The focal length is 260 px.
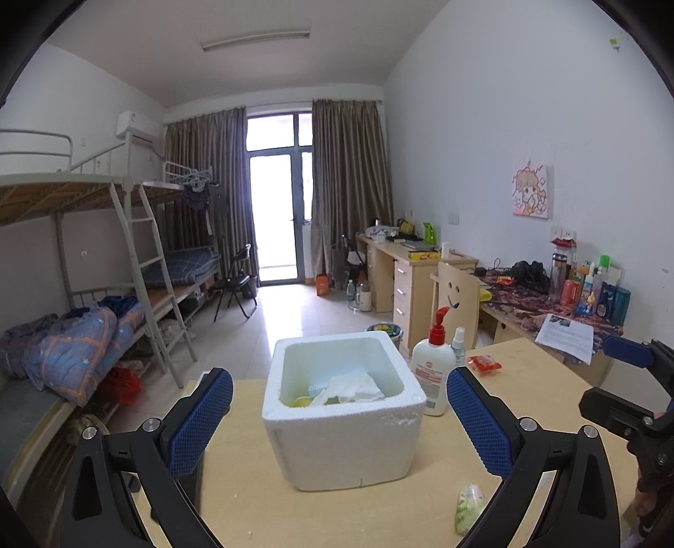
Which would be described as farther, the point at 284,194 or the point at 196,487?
the point at 284,194

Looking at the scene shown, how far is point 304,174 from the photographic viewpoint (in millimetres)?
3438

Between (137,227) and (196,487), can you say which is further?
(137,227)

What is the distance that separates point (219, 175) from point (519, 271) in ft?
11.834

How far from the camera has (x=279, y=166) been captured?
3.365 metres

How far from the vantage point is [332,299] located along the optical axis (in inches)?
124.49

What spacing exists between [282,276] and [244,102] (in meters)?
2.770

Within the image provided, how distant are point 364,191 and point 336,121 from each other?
112.0 cm

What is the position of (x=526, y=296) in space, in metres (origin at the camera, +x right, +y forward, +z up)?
(0.846, 0.952, -0.010)

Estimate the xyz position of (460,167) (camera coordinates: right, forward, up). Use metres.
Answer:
(0.985, 1.768, 1.023)

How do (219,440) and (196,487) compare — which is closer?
(196,487)

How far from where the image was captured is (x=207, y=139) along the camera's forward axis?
2.883 meters

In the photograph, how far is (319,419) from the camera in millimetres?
234

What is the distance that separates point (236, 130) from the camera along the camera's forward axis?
9.674 ft

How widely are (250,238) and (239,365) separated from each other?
216.0cm

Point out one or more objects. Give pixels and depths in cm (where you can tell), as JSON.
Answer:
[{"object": "crumpled white cloth", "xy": [356, 388]}, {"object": "small soft green-and-pink pack", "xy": [469, 507]}, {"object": "wooden table", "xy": [538, 401], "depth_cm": 38.7}, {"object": "white foam box", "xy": [343, 447], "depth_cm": 25.1}]

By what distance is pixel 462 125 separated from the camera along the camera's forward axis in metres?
1.572

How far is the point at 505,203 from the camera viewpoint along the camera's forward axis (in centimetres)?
133.7
